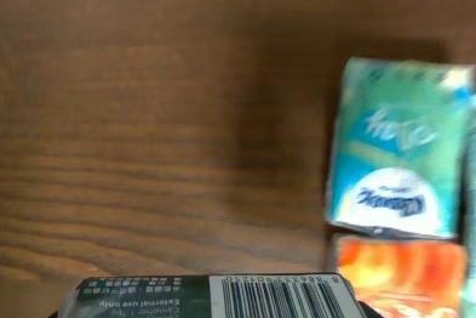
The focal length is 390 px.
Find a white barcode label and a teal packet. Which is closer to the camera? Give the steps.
White barcode label: at (265, 306), depth ~ 7.3 cm
Teal packet: at (402, 121), depth ~ 16.5 cm
Depths: 7.3 < 16.5
Closer: white barcode label
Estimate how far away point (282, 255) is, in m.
0.207
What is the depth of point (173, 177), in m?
0.222
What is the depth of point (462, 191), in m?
0.172
